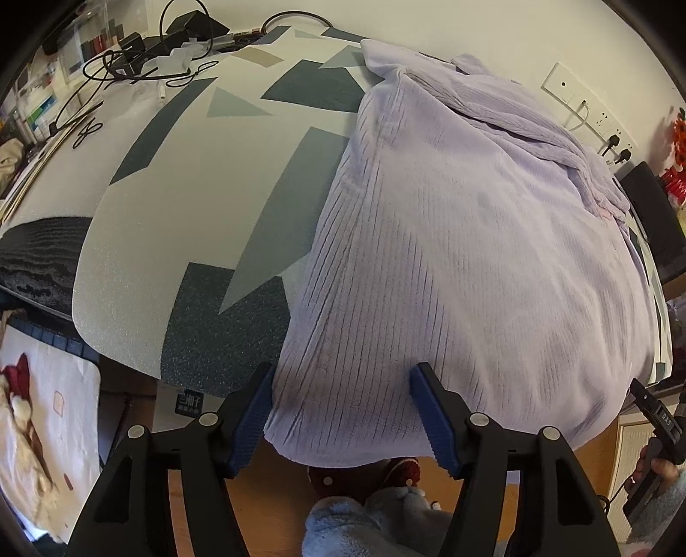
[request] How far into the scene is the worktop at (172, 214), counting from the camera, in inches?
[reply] 5 inches
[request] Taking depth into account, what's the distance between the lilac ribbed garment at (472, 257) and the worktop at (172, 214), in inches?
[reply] 7 inches
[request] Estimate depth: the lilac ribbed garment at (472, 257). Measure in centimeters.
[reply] 13 centimeters
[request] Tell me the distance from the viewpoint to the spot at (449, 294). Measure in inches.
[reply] 5 inches
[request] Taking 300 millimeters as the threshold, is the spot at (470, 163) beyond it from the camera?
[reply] No
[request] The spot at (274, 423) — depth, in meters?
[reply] 0.10 meters
